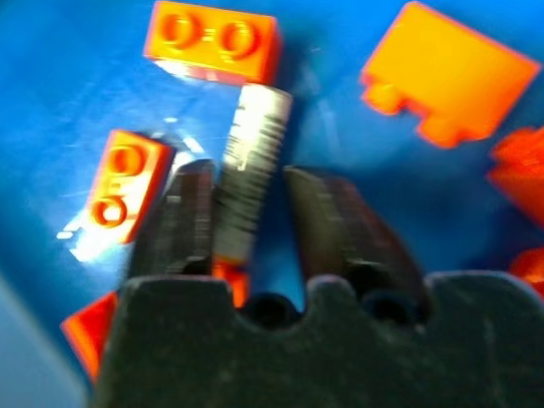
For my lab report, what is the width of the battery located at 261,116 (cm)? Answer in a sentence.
The battery located at 261,116 has a width of 1.4 cm.
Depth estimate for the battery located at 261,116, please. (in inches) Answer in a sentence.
Along the camera's viewing axis, the battery located at 261,116 is 4.2 in out.
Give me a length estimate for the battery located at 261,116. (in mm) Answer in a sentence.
The object referred to as the battery located at 261,116 is roughly 49 mm long.
